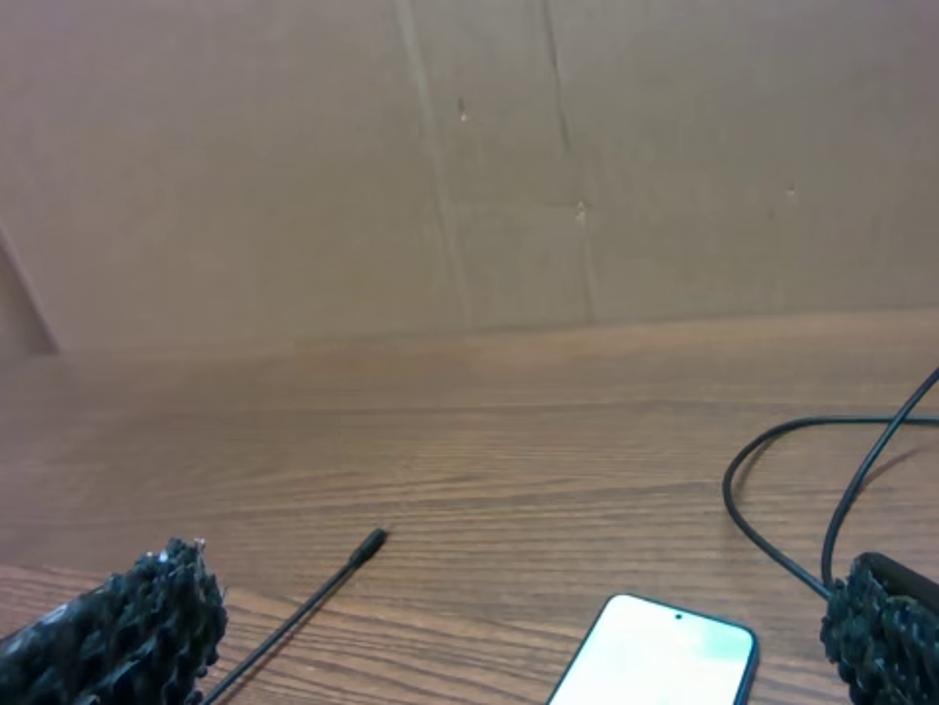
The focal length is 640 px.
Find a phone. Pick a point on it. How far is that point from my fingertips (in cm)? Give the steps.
Where the fingertips would meet: pixel (536, 583), depth ≈ 9.5 cm
Phone: pixel (664, 655), depth ≈ 27.8 cm
Ahead = object depth - fingertip depth = 27.8 - 9.5 = 18.3 cm
Right of the fingertips ≈ 5.6 cm
Down from the fingertips ≈ 9.9 cm
Straight-line distance = √(ahead² + right² + down²) = √(18.3² + 5.6² + 9.9²) = 21.5 cm
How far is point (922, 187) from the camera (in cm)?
49.9
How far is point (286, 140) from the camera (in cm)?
67.4
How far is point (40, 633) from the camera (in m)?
0.066
